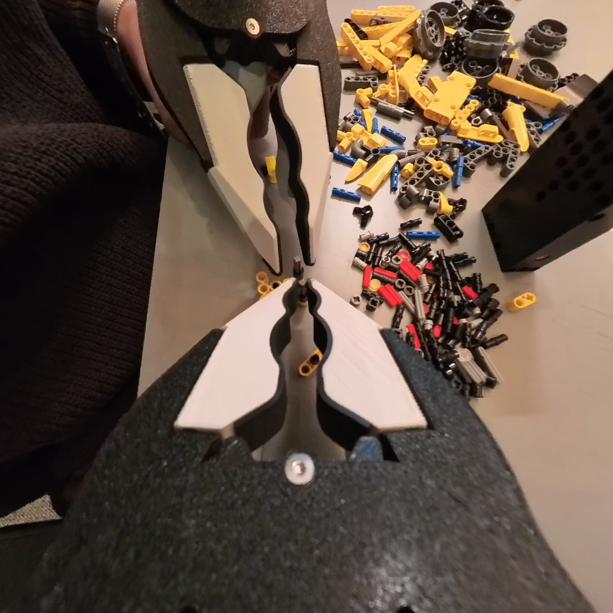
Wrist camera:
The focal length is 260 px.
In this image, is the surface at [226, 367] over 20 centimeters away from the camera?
no
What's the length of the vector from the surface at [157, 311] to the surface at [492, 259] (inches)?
9.5 inches
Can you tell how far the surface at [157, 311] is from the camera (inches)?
6.9 inches
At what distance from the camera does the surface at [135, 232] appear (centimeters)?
19.7 centimeters
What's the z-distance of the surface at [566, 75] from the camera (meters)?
0.243 meters
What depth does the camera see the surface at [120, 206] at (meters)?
0.191 meters
